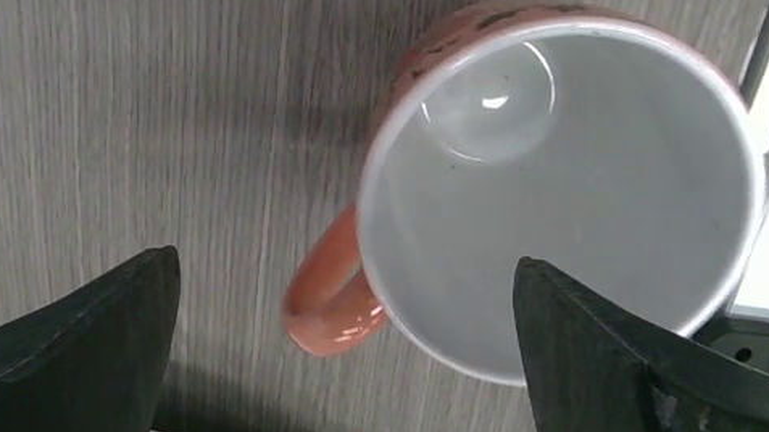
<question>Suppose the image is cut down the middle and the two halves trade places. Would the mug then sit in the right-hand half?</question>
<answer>no</answer>
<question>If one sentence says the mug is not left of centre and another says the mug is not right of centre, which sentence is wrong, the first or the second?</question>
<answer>the second</answer>
